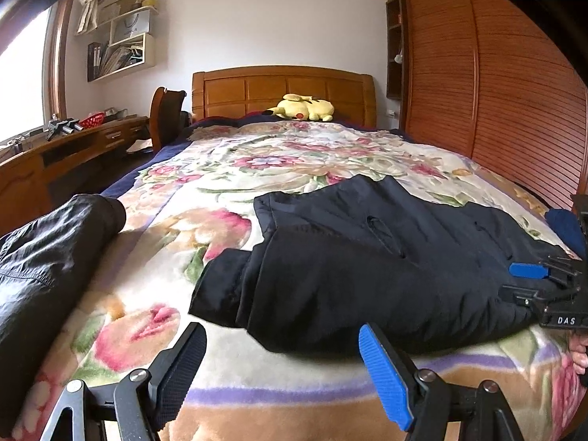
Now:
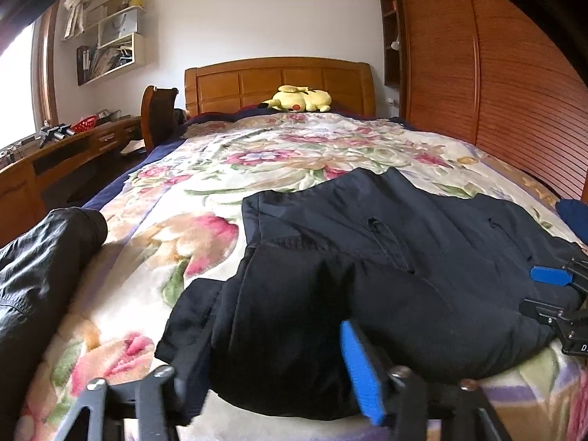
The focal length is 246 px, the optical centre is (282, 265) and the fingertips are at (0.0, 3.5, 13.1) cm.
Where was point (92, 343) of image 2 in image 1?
[117, 313]
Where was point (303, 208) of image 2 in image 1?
[310, 206]
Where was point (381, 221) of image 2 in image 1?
[379, 218]
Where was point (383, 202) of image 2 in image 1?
[380, 204]
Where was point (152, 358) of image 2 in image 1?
[179, 323]
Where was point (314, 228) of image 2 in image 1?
[320, 222]
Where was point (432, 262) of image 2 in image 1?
[421, 253]
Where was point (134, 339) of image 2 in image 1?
[159, 309]
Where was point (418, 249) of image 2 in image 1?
[409, 242]
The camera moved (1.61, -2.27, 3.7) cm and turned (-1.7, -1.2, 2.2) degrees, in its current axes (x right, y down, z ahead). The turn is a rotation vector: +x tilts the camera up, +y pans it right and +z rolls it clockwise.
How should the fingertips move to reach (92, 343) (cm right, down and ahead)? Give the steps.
Match in image 1: (117, 313)
Lens distortion: too large to triangulate
Depth: about 16.1 cm
Right of the camera: about -16.9 cm
Down from the camera: about 7.0 cm
Offset = (right, down, depth) - fingertips = (-16.9, 7.0, 16.1) - (0.0, 3.5, 13.1) = (-16.9, 3.5, 3.0) cm
Between the fingers? no
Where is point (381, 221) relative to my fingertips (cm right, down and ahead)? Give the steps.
Match in image 1: (379, 218)
Lens distortion: small
Without the rotation = (379, 218) rotated by (1.7, 1.2, -2.2) degrees = (384, 206)
Shift in y = 206 - 221 = -15 px
Pixels from centre = 206 - 265 = -59 px
Depth = (focal length * move down - pixels from centre * move ahead) / shift = (246 * (-2.27) - (-59) * 3.7) / (-15) = (-558.42 - (-218.3)) / (-15) = -340.12 / (-15) = 22.7 cm
Right of the camera: about 9.8 cm
Down from the camera: about -4.3 cm
Offset = (right, down, depth) - fingertips = (9.8, -4.3, 22.7) - (0.0, 3.5, 13.1) = (9.8, -7.8, 9.6) cm
Between the fingers? no
